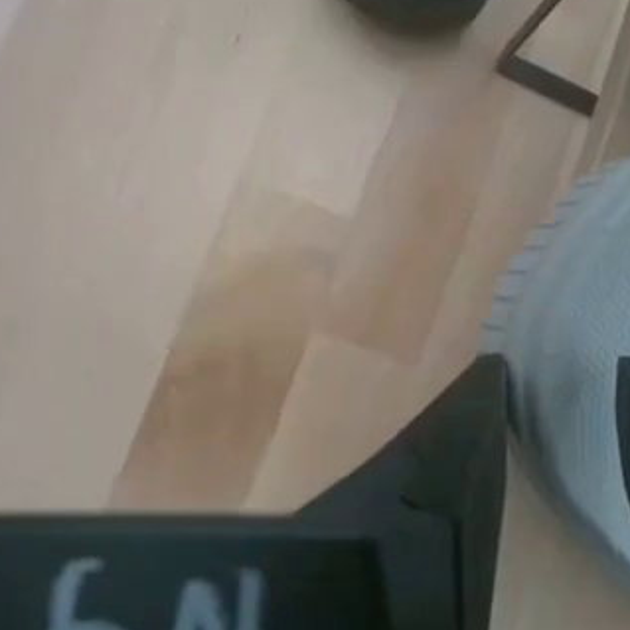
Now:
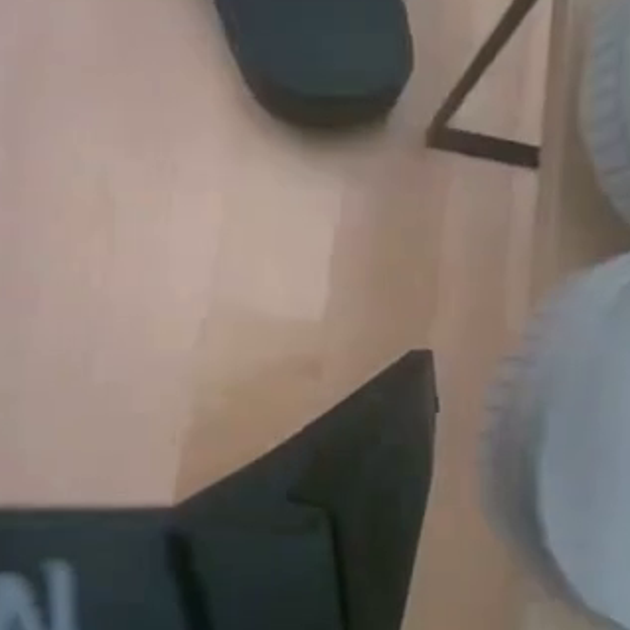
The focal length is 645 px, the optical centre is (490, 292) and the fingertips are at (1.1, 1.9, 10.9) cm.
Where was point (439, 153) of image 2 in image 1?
[504, 80]
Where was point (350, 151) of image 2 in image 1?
[418, 62]
